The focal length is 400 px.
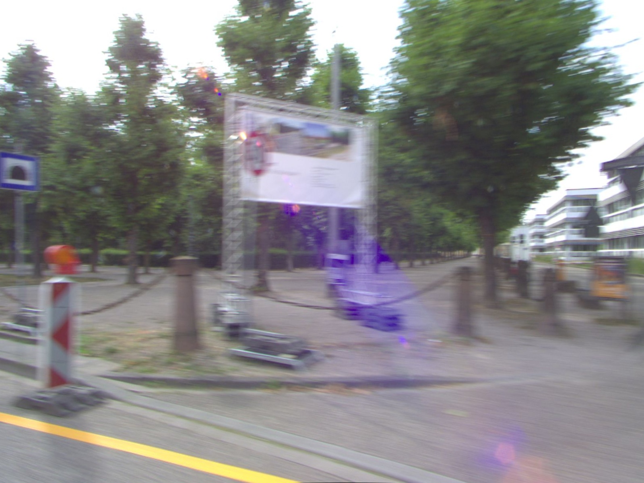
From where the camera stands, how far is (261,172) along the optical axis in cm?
543

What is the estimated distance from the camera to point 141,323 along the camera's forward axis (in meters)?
7.46

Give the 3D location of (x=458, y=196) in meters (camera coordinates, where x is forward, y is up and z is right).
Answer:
(9.78, 1.08, 3.43)

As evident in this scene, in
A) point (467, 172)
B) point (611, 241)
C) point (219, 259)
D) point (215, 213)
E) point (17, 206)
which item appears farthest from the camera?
point (611, 241)

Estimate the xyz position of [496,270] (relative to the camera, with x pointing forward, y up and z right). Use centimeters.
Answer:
(940, -68, 425)

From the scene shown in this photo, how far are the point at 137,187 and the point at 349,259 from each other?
9.75 metres

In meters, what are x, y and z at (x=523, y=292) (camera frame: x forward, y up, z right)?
(11.41, -1.45, 5.99)

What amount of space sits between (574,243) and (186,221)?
226 ft

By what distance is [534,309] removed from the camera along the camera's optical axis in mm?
9501

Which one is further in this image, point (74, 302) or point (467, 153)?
point (467, 153)

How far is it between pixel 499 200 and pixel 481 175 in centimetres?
136

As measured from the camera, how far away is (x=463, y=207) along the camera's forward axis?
9599 millimetres

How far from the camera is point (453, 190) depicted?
9561 millimetres

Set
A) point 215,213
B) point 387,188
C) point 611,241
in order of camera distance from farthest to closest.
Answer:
point 611,241
point 215,213
point 387,188

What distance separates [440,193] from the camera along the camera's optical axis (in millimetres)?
9997

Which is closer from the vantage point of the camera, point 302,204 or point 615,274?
point 302,204

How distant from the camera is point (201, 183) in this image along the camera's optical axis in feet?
71.9

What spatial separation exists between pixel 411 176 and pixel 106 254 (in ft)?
164

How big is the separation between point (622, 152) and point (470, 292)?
4248cm

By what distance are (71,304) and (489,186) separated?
26.0ft

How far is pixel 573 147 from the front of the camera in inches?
292

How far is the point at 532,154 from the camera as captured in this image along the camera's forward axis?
791cm
